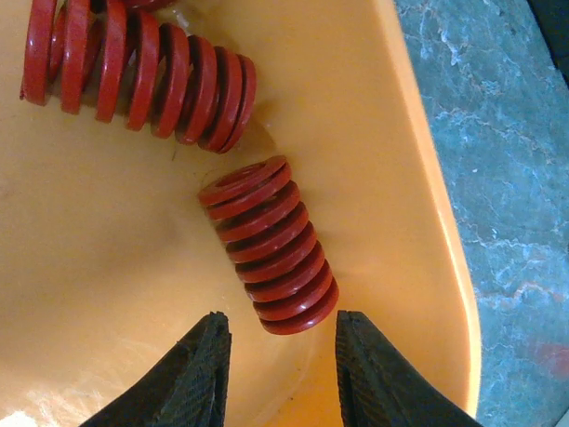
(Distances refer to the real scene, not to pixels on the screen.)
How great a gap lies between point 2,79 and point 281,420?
135mm

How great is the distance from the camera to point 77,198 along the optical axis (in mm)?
104

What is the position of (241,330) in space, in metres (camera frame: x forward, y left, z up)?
(0.131, 0.016, -0.043)

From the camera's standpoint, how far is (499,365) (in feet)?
0.76

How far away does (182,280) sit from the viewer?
0.396 ft

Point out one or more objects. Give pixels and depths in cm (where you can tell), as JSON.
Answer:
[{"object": "short red spring", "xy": [271, 246], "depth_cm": 10.4}, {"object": "longer red spring", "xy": [145, 71], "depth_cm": 8.5}, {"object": "orange bowl", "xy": [391, 160]}]

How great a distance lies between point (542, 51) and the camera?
0.24m

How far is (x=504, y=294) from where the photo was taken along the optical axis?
23.1 centimetres

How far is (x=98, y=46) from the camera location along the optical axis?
0.08m

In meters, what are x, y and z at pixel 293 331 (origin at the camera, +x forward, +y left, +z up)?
(0.110, -0.003, -0.036)

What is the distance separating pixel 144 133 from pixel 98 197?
2.4 cm

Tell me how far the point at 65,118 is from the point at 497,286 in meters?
0.24

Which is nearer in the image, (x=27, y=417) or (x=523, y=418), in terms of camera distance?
(x=27, y=417)

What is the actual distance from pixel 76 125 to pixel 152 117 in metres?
0.03

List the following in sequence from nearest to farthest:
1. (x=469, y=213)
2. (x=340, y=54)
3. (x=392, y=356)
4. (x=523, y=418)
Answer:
(x=392, y=356) → (x=340, y=54) → (x=469, y=213) → (x=523, y=418)

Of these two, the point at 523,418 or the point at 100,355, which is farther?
the point at 523,418

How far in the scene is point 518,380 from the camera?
24.5 centimetres

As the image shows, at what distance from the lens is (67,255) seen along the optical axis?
10.2cm
